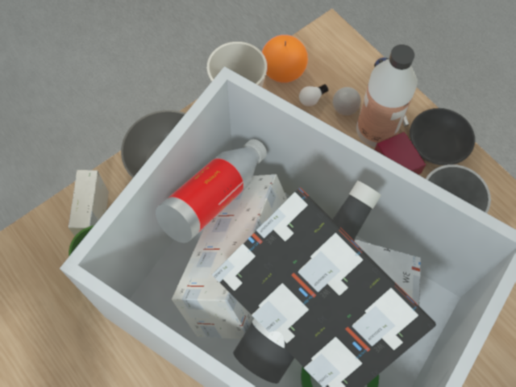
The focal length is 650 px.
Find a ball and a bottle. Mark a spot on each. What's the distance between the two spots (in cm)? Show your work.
Ball: at (347, 101), depth ~ 96.3 cm
Bottle: at (387, 97), depth ~ 85.4 cm
Gap in the image plane ~ 4.0 cm
Depth gap = 96.3 - 85.4 = 10.9 cm
Total distance = sqrt(gap in the image plane**2 + depth gap**2) = sqrt(4.0**2 + 10.9**2) = 11.6 cm
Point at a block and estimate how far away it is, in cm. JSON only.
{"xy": [401, 152], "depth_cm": 93.8}
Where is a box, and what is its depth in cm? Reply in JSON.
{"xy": [87, 201], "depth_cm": 86.0}
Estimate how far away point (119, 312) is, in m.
0.676
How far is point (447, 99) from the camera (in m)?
1.755
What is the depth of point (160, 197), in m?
0.780
